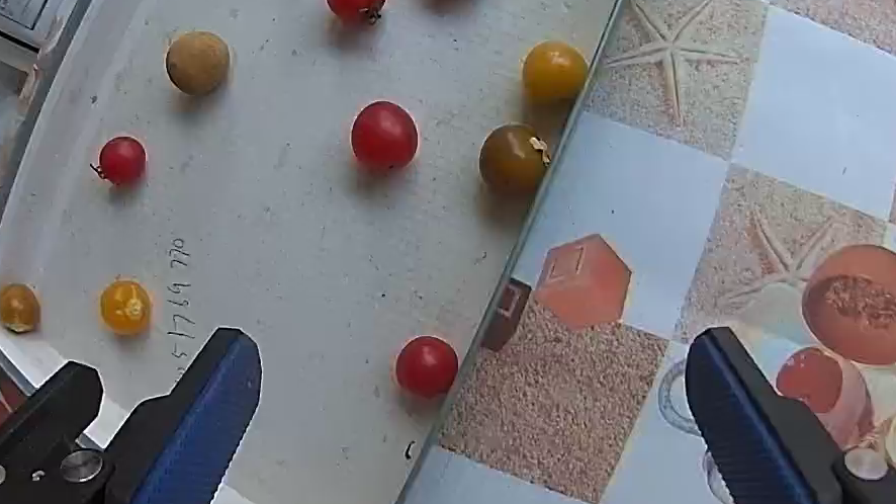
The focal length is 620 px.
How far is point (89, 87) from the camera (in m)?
0.25
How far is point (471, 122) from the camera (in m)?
0.22
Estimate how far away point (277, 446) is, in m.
0.21
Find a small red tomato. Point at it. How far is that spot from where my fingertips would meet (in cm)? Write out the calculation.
Where the fingertips would meet: pixel (476, 343), depth ≈ 12.9 cm
Small red tomato: pixel (427, 364), depth ≈ 19.3 cm
Forward = object depth - fingertip depth = 19.3 - 12.9 = 6.4 cm
Right of the fingertips ≈ -1.5 cm
Down from the fingertips ≈ 2.5 cm
Total distance = √(forward² + right² + down²) = √(6.4² + (-1.5)² + 2.5²) = 7.0 cm
